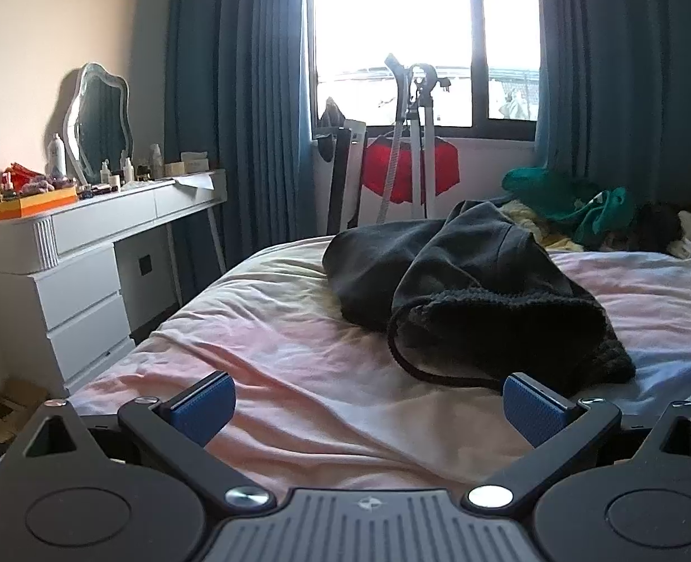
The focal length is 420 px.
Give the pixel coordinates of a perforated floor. I don't see a perforated floor.
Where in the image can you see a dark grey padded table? I can't tell, because I don't see any dark grey padded table.
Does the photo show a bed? Yes.
